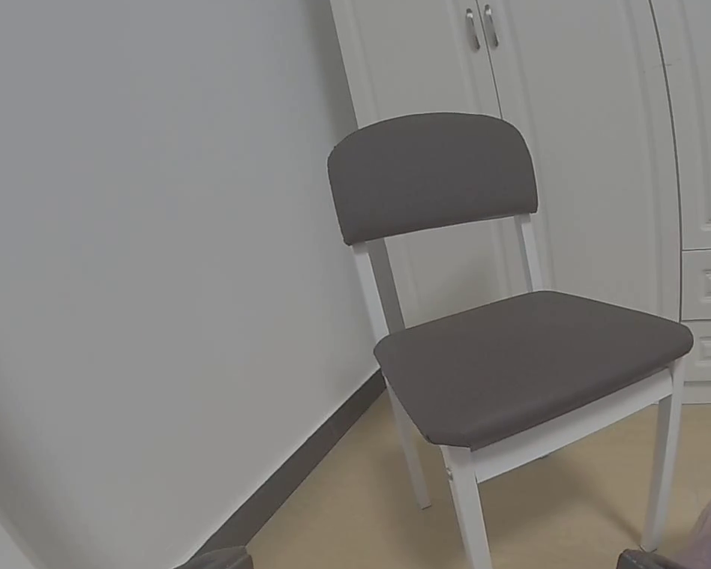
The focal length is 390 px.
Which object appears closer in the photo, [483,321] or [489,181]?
[483,321]

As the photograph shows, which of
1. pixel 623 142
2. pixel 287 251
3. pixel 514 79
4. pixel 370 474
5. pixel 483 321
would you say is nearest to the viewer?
pixel 483 321

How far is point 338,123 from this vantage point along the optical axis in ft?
4.615

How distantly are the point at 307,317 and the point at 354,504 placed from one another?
540mm

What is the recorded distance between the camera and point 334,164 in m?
0.665

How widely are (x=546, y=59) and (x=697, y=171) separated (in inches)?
17.19

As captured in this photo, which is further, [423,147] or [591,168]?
[591,168]

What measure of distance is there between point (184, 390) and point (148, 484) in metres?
0.206

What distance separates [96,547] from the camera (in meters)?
0.552

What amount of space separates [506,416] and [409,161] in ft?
1.558

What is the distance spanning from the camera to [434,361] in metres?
0.503

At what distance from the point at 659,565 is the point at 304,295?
111.6cm

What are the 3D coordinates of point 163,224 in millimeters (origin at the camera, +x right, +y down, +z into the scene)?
(-410, -137, 819)

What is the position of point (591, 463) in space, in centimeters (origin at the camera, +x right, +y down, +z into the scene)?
(54.7, 40.6, 73.3)

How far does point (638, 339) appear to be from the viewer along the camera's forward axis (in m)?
0.403

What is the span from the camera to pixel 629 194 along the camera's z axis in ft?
2.573

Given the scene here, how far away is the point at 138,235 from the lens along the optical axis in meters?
0.768

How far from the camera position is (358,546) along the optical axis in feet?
2.343

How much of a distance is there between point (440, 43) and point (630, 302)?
0.820 meters

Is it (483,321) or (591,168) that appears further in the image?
(591,168)

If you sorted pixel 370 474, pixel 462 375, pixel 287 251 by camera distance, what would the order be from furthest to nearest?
pixel 287 251
pixel 370 474
pixel 462 375

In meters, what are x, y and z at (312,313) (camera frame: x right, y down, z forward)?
(-0.129, 0.084, 1.167)

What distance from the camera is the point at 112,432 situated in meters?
0.647
